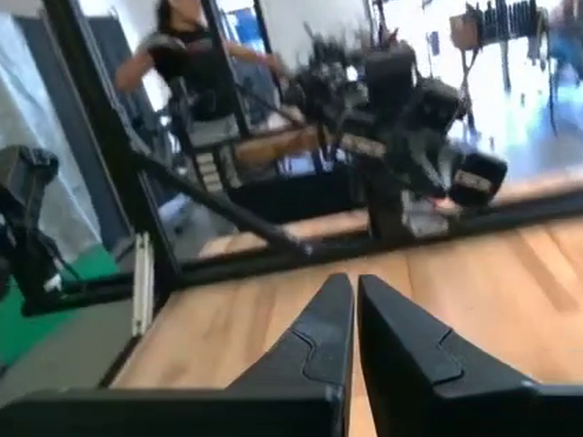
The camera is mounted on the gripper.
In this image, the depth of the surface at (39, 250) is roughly 30in.
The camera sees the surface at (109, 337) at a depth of 27in.
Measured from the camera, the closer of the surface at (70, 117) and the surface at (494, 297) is the surface at (494, 297).
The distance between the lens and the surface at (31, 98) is 96in.
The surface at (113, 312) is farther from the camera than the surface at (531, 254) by 8in.
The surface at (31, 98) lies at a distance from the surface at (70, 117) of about 11in.
